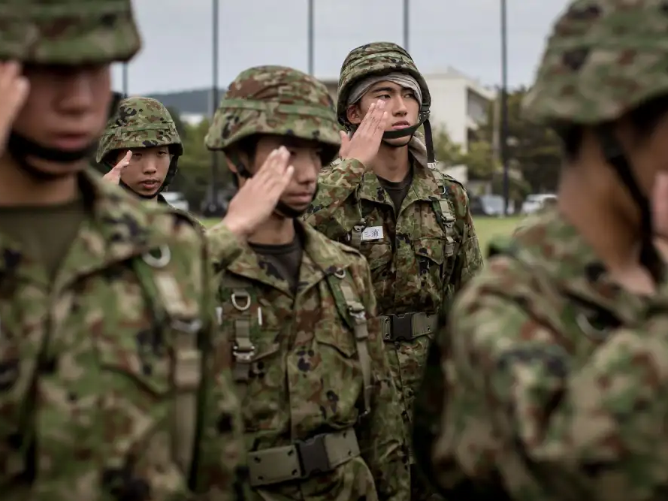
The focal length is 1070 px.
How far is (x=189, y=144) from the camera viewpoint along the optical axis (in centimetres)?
4989

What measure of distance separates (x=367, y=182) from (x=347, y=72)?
30.5 inches

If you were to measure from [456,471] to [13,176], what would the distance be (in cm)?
133

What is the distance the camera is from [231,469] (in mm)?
2842

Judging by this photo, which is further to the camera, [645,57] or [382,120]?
[382,120]

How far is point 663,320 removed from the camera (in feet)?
7.29

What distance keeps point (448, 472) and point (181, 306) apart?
31.7 inches

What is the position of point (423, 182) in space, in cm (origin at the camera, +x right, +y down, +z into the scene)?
(54, -41, 642)

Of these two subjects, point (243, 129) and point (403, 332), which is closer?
point (243, 129)

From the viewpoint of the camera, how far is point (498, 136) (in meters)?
61.8

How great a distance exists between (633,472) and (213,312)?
1.15 meters

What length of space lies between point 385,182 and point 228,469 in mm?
3717

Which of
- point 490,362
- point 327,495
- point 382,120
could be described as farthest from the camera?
point 382,120

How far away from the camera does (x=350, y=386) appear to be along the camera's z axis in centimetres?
414

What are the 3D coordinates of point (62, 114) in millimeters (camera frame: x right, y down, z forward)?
(-648, -325, 2551)

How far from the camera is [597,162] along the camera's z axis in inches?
99.5

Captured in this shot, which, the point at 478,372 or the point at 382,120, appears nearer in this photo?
the point at 478,372

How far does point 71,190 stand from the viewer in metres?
2.72

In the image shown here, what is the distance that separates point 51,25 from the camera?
8.30 ft

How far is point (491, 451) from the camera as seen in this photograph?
247 centimetres

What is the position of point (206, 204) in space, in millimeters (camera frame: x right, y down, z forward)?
(-5136, -1843, 42875)

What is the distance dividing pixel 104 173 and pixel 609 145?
5239 mm

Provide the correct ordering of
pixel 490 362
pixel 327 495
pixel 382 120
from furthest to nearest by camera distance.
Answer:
pixel 382 120, pixel 327 495, pixel 490 362
